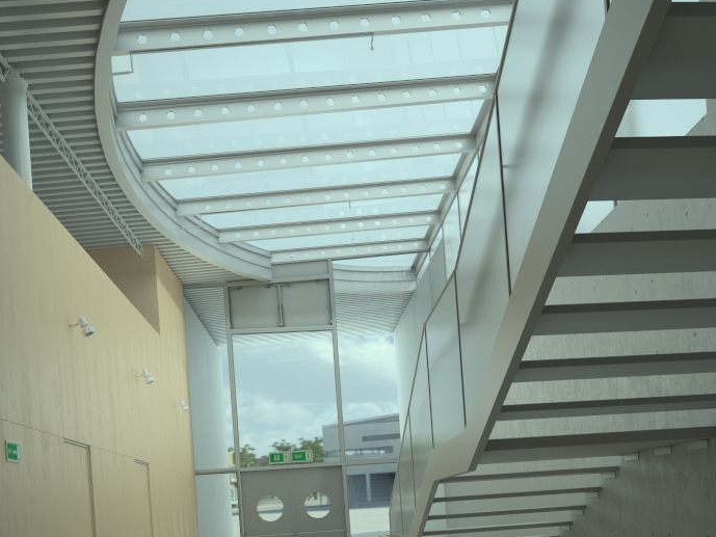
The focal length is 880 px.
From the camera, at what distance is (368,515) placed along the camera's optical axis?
16.4m

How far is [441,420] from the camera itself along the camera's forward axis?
6.38 m

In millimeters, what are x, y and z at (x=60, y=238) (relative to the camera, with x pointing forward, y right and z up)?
(8885, -2778, 232)

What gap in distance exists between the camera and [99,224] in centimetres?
1333

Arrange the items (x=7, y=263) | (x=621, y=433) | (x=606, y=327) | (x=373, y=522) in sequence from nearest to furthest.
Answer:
(x=606, y=327)
(x=621, y=433)
(x=7, y=263)
(x=373, y=522)

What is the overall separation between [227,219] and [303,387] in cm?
355

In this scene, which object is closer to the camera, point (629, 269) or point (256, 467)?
point (629, 269)

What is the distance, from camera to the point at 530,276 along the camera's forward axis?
12.1 feet

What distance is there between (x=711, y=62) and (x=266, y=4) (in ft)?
22.5

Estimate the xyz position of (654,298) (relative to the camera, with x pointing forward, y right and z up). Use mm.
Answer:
(6338, 2113, -199)

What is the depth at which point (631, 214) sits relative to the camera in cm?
683

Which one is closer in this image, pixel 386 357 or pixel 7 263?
pixel 7 263

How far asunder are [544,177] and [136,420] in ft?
29.4

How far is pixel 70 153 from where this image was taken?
1055 cm

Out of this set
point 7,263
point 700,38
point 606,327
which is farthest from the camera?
point 7,263

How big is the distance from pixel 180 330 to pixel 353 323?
128 inches

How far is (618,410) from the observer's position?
4.99m

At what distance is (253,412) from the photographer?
55.2ft

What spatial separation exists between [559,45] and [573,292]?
5195 millimetres

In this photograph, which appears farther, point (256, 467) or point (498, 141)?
point (256, 467)

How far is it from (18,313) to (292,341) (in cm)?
1011

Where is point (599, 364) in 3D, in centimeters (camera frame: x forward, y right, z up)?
(428, 118, -45)

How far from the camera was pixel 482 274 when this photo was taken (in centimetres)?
476
